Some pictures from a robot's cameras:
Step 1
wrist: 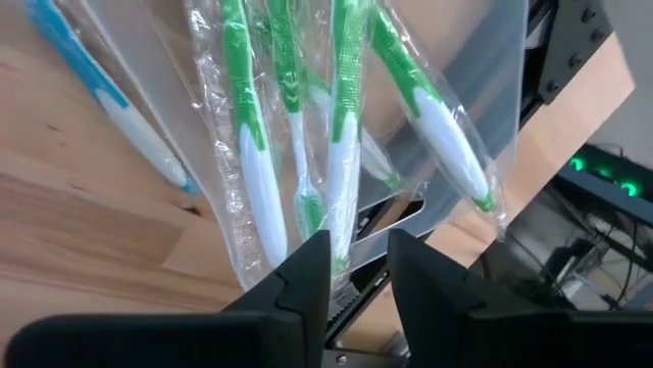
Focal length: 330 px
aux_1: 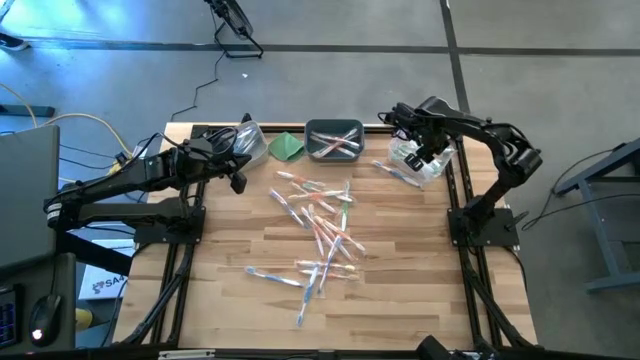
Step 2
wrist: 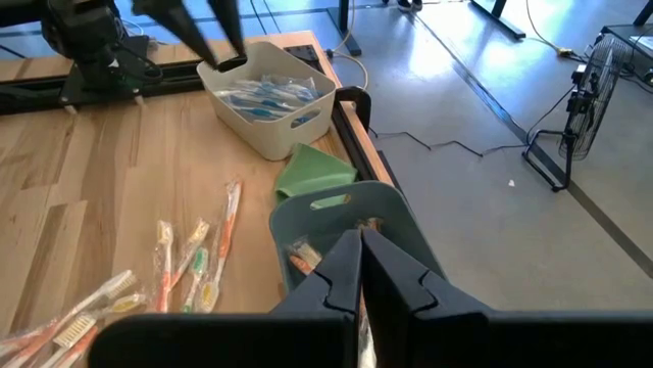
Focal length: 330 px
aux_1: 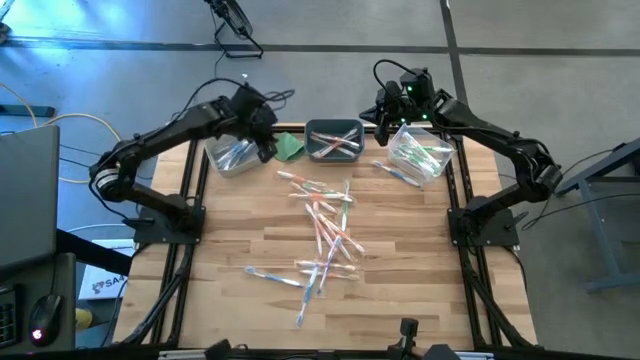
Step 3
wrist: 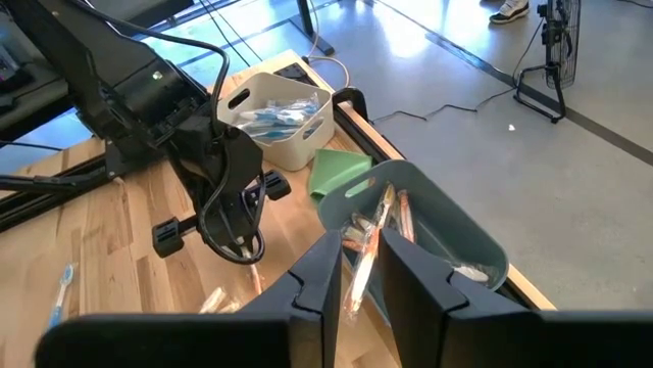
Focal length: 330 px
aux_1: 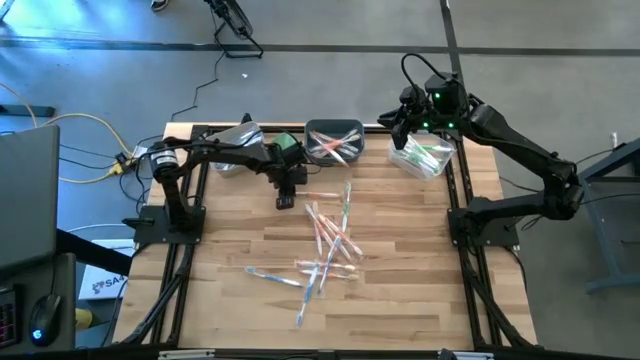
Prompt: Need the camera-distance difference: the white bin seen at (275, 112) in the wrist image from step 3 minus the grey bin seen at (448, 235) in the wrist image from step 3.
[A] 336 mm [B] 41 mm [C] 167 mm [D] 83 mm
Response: C

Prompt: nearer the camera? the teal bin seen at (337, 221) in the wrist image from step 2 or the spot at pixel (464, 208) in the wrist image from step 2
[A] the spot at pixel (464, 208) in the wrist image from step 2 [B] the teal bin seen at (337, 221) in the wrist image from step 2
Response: B

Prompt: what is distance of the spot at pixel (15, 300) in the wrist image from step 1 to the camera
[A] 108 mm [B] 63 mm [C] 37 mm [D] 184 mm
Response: D

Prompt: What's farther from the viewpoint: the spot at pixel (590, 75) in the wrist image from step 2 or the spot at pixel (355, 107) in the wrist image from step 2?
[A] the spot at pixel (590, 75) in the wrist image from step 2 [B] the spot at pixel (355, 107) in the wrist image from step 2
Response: A

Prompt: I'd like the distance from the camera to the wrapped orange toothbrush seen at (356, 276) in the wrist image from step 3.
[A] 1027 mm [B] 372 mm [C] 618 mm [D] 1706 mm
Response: B

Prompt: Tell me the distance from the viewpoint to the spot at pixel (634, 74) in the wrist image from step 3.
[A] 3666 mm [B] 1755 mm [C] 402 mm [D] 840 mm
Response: B

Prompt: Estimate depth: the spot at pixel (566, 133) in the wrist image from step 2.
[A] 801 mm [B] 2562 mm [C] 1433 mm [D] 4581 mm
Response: C

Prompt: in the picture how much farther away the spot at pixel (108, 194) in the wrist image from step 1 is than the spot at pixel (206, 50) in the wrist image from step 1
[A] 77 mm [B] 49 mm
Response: B

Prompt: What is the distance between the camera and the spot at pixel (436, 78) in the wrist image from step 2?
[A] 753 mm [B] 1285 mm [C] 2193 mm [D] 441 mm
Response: C

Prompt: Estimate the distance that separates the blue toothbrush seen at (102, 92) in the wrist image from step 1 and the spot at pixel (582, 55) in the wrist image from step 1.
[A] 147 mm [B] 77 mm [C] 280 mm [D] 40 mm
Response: C

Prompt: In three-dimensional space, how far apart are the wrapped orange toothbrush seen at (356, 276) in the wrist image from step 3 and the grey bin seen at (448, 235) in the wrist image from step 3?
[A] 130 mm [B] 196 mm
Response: A

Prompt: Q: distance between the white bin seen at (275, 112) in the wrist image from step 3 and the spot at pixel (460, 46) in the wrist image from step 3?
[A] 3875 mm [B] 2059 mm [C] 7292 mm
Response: B

